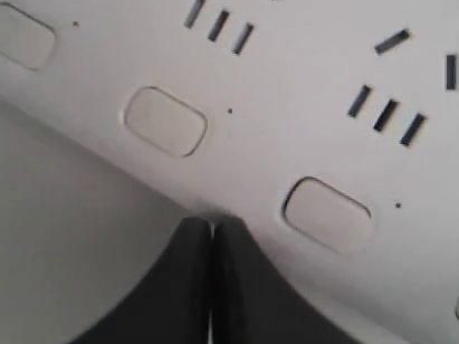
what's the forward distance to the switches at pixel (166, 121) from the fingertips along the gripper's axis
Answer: Close to 0.019 m.
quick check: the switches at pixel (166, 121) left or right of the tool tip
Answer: Easy: left.
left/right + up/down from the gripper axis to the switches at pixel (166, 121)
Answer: The gripper should go 0.010 m left and 0.031 m up.
